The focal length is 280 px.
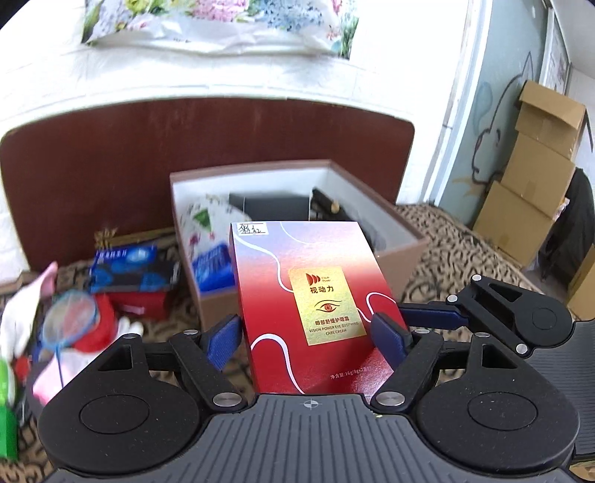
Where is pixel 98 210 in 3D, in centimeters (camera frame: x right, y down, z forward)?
(-34.3, -7.0, 35.3)

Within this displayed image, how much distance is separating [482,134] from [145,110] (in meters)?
1.127

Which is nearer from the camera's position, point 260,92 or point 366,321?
point 366,321

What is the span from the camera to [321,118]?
0.479 metres

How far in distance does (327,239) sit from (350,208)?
0.323 meters

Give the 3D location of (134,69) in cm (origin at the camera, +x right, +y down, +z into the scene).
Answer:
(-26.1, -27.4, 28.2)

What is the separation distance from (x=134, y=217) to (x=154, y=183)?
7.0cm

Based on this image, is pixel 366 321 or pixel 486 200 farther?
pixel 486 200

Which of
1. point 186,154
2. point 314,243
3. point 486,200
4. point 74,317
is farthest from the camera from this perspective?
point 486,200

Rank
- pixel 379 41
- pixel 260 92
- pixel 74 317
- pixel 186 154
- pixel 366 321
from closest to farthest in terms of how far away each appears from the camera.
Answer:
1. pixel 366 321
2. pixel 74 317
3. pixel 186 154
4. pixel 260 92
5. pixel 379 41

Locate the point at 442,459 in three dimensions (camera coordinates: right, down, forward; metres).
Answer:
(0.027, 0.042, 0.040)

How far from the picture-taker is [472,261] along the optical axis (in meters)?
0.570

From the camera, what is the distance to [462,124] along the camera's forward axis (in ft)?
2.413

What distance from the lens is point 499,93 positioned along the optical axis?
792 millimetres

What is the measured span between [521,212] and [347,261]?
1.280 m

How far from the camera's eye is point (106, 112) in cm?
28.2

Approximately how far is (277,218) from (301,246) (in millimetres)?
225

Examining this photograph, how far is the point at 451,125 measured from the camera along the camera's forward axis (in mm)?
740

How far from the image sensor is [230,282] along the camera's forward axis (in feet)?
0.947

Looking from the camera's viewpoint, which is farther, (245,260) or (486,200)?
(486,200)

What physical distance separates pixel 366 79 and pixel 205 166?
392mm

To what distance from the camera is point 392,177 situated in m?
0.674

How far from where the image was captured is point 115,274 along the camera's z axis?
310mm
